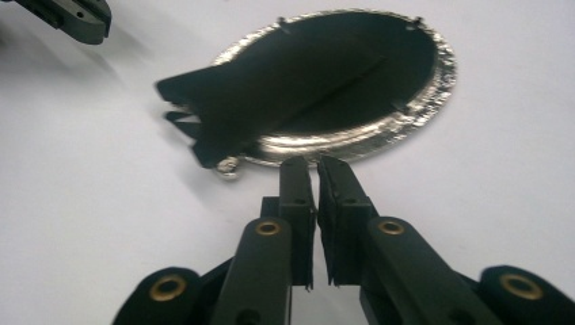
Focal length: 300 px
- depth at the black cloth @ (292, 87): 17 centimeters.
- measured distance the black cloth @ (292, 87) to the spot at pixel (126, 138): 10 centimeters.
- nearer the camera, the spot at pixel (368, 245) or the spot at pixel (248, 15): The spot at pixel (368, 245).
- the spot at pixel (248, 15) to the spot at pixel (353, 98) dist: 12 centimeters.
